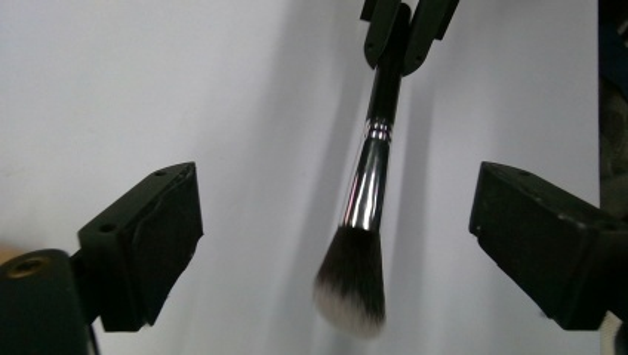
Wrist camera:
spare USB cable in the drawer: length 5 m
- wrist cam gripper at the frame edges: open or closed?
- open
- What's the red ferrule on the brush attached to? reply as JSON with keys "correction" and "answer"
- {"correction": "the ferrule is shiny silver, not red", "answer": "the bristles and the black handle"}
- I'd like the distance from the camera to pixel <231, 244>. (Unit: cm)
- 18.2 centimetres.
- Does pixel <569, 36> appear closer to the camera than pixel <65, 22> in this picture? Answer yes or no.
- Yes.
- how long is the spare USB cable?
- The spare USB cable is 5 m long.
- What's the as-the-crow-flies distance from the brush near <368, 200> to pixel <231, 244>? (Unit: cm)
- 9.7 centimetres.
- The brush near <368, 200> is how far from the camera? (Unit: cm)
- 11.6 centimetres.
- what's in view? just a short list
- makeup brush, black gripper jaws, white surface
